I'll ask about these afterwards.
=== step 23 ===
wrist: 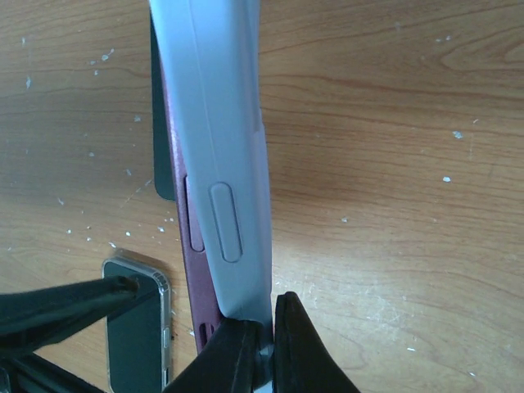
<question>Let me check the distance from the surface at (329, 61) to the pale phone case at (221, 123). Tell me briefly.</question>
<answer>Roughly 15.7 cm in a straight line.</answer>
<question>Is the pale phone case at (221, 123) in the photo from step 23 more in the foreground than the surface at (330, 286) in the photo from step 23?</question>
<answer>yes</answer>
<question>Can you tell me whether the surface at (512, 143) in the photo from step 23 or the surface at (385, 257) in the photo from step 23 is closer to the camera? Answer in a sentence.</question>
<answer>Pretty sure it's the surface at (512, 143) in the photo from step 23.</answer>
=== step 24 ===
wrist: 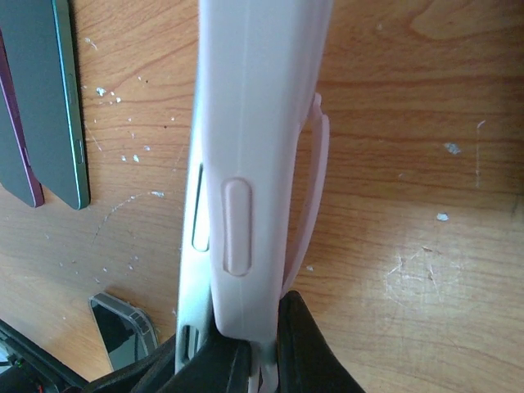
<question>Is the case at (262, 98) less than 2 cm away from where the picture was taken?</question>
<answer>no</answer>
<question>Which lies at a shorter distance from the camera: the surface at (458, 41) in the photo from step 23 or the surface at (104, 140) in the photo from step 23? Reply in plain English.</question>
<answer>The surface at (458, 41) in the photo from step 23, it seems.</answer>
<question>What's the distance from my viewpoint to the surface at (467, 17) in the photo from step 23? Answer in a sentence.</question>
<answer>The depth is 15.2 cm.</answer>
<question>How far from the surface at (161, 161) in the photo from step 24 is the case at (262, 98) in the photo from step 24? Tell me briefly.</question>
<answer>Around 14.1 cm.</answer>
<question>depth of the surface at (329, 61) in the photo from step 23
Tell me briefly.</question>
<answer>Depth: 18.4 cm.</answer>
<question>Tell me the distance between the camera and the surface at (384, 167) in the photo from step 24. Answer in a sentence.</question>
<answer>That's 11.1 cm.</answer>
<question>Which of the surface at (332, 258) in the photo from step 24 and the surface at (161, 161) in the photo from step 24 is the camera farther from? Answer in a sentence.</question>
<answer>The surface at (161, 161) in the photo from step 24 is further.</answer>
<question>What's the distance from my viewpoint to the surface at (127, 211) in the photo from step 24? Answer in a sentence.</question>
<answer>Its depth is about 21.2 cm.</answer>
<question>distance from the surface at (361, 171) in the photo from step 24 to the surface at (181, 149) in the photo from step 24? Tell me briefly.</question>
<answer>Looks like 9.2 cm.</answer>
